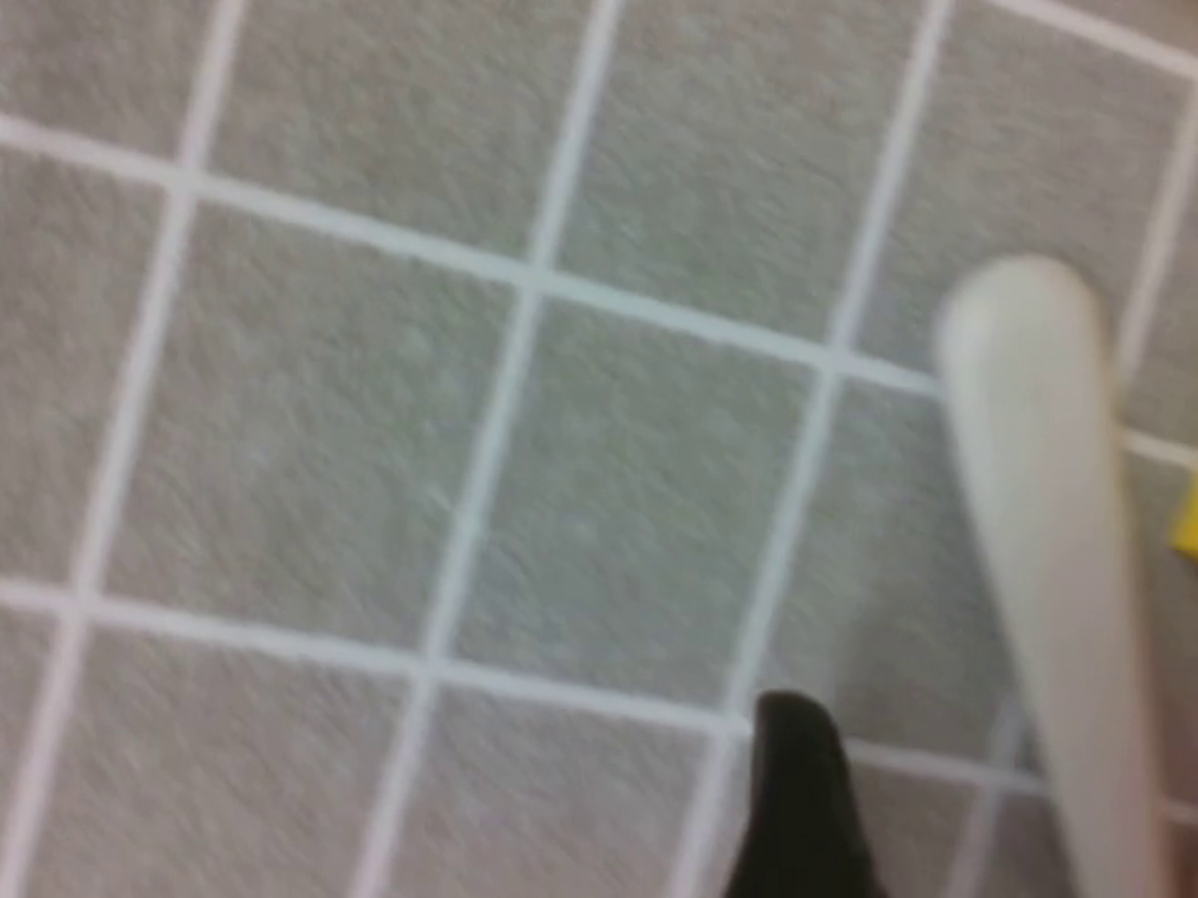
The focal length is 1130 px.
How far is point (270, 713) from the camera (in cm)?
13.3
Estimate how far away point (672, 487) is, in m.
0.141
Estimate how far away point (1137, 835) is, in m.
0.155
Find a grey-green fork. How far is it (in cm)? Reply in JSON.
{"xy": [1049, 562], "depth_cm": 14.8}
